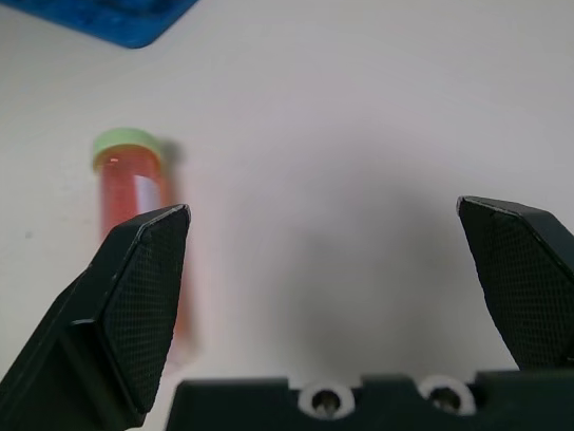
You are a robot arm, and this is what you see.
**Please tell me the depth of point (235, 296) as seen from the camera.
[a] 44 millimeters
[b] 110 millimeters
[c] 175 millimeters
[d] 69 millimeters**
[c] 175 millimeters

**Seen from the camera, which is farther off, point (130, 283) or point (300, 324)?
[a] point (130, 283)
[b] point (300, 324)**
[b] point (300, 324)

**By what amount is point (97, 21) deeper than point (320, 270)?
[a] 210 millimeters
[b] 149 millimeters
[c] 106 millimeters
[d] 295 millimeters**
[c] 106 millimeters

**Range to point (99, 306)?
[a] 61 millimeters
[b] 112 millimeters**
[a] 61 millimeters

